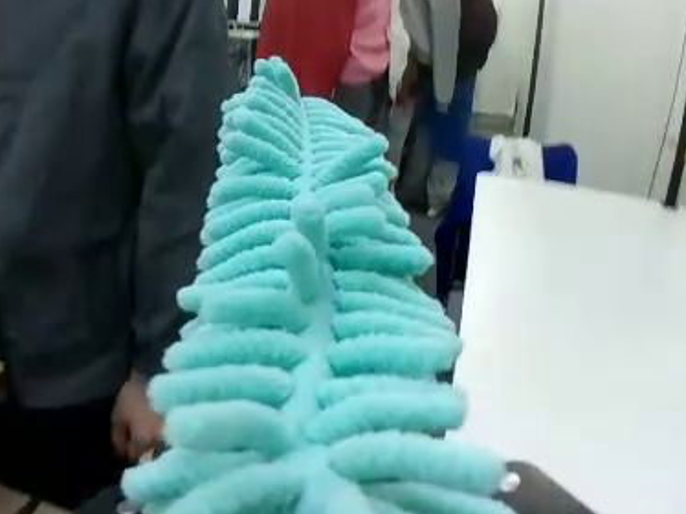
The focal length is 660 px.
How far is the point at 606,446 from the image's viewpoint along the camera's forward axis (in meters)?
0.697

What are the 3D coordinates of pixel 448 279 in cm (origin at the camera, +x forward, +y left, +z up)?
(280.5, -45.2, -10.0)

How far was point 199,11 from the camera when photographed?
61.3 centimetres

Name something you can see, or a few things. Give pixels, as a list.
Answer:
- fluffy teal duster [314,353]

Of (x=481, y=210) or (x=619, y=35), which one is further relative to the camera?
(x=619, y=35)

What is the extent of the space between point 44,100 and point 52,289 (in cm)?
20.7

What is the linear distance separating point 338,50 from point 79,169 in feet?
5.440

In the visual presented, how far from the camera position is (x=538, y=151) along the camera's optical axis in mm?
2365

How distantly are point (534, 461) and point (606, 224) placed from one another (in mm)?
830

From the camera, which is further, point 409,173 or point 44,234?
point 409,173

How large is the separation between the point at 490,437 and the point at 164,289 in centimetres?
39.6

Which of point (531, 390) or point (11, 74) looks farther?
point (531, 390)

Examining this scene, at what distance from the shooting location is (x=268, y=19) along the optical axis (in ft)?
7.091

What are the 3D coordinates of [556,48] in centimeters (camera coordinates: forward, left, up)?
(322.1, -113.3, 107.0)

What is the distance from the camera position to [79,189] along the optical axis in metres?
0.639

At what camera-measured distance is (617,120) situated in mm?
3272

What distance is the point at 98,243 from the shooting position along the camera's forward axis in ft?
2.233

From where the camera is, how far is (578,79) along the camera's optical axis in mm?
3247
